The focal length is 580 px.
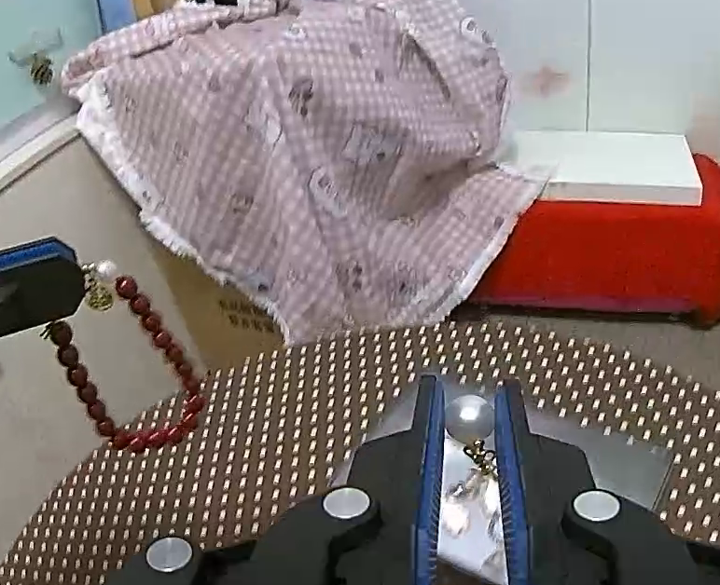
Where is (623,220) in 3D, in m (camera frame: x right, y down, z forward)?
(0.563, -0.153, 1.139)

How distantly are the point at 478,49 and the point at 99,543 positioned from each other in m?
1.10

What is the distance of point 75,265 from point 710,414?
357 mm

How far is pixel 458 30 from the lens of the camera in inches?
43.09

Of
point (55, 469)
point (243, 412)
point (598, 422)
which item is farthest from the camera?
point (55, 469)

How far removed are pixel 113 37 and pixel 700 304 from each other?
4.660 feet

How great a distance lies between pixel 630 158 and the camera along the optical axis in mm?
1226

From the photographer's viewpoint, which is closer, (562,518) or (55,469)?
(562,518)

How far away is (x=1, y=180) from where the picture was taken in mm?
822

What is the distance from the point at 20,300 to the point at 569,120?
4.857 ft

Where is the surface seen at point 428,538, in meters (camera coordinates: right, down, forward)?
(0.009, 0.036, 0.078)

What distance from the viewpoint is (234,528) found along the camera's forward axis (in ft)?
1.09

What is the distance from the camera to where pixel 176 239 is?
1.04 metres

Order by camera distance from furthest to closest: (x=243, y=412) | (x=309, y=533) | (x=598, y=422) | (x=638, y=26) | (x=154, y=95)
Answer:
1. (x=638, y=26)
2. (x=154, y=95)
3. (x=243, y=412)
4. (x=598, y=422)
5. (x=309, y=533)

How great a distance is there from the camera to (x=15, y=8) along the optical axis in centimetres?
84.3

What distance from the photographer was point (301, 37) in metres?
0.84

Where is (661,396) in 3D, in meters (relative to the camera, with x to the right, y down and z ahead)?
(0.195, 0.072, 0.338)

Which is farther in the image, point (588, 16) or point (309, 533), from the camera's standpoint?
point (588, 16)

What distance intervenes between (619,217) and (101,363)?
3.700 ft

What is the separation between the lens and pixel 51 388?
0.96 m

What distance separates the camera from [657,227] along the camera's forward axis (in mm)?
1119

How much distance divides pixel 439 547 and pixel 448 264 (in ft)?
3.29

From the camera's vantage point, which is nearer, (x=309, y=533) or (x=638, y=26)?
(x=309, y=533)
